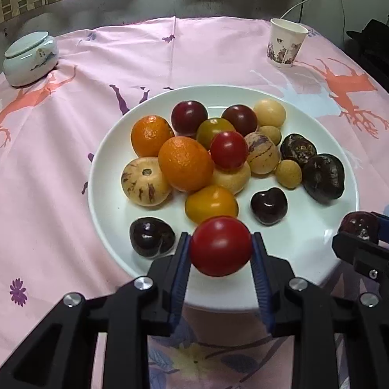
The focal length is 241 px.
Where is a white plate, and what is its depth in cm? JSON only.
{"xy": [298, 250], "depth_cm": 19.6}
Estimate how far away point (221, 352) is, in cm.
14.6
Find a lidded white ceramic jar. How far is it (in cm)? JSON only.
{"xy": [31, 59], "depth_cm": 31.4}
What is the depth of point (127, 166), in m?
0.196
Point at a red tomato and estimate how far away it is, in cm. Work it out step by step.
Location: (221, 250)
Opposite edges: (189, 250), (251, 241)
Size in pixels = sqrt((251 - 189)^2 + (250 - 241)^2) = 63 px
Physical size ≈ 3.0 cm
Distance from the camera = focal length * physical size / size in pixels = 241 * 3.0 / 63 = 11.5 cm
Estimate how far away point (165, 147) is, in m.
0.179
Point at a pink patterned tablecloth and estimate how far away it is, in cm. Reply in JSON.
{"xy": [36, 172], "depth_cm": 22.4}
